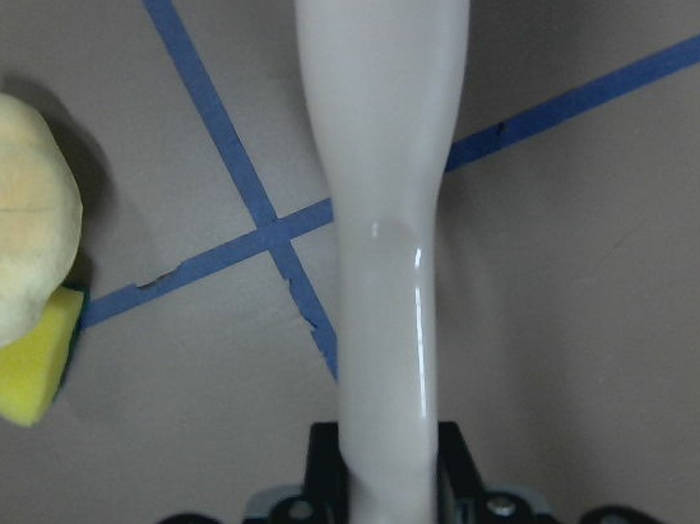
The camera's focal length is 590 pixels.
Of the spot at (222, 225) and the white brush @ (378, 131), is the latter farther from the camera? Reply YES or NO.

NO

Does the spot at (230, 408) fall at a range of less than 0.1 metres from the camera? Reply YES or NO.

NO

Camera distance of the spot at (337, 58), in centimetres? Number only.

13.4

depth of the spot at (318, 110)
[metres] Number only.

0.141

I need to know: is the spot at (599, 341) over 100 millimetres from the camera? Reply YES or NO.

YES

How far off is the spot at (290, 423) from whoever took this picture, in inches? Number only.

10.8

